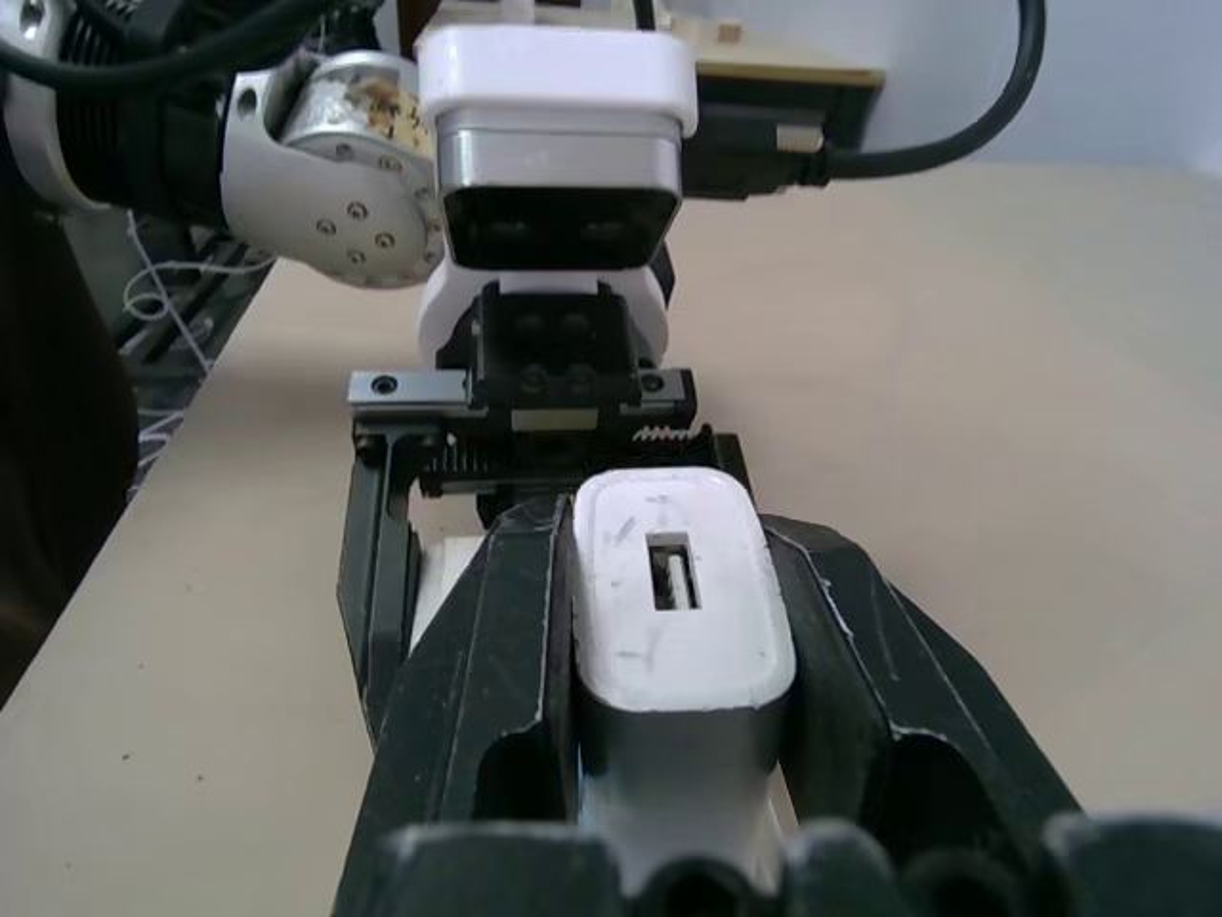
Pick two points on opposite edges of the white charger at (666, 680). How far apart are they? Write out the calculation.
True size ≈ 2.0 cm
Endpoints: (583, 684), (793, 675)
Size in the image = sqrt((793 - 583)^2 + (684 - 675)^2) = 210 px
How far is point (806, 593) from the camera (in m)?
0.074
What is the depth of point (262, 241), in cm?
24.2
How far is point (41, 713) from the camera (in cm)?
17.1
